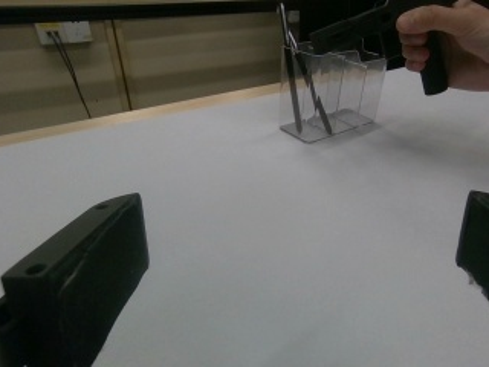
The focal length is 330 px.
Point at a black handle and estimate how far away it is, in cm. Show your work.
Location: (434, 72)
Edge pixels: (427, 41), (437, 92)
Size in the image = √((437 - 427)² + (92 - 41)²) = 52 px
Actual size ≈ 5.2 cm
Distance from the camera = focal length × actual size / size in the image = 330 × 5.2 / 52 = 33.0 cm
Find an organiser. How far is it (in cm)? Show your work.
Location: (330, 81)
Edge pixels: (328, 137), (335, 52)
Size in the image = √((335 - 328)² + (137 - 52)²) = 85 px
Actual size ≈ 9.7 cm
Distance from the camera = focal length × actual size / size in the image = 330 × 9.7 / 85 = 37.7 cm
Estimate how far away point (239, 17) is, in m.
1.596
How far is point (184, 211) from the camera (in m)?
0.278
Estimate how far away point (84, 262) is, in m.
0.064
